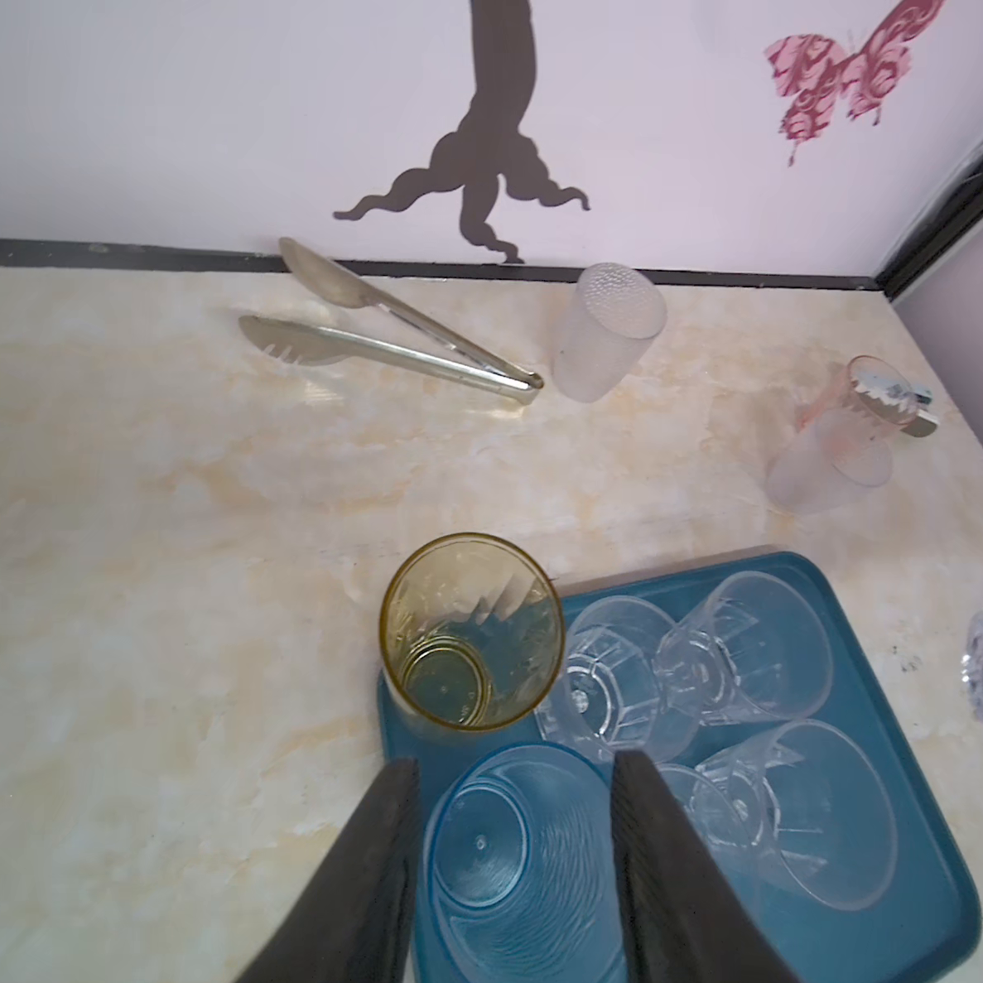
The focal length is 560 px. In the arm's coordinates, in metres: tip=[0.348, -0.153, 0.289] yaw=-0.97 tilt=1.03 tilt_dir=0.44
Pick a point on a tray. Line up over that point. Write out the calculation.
Tray: at (892, 946)
Going straight down, the gripper lands at: (392, 824)
Gap right in the picture ≈ 0.324 m
Gap up in the picture ≈ -0.065 m
Picture right, in the arm's axes = (cos(yaw), sin(yaw)) = (cos(-0.97), sin(-0.97)) = (0.565, -0.825)
Picture up, in the arm's axes = (-sin(yaw), cos(yaw)) = (0.825, 0.565)
Move = gap right × picture right + gap up × picture up = 0.324 × (0.565, -0.825) + (-0.065) × (0.825, 0.565) = (0.129, -0.304) m
New position = tip + move = (0.348, -0.153) + (0.129, -0.304) = (0.477, -0.457) m
Distance to move = √(0.129² + (-0.304)²) = 0.330 m
Lined up already (within 0.02 m)? 0.330 ≥ 0.02, so no
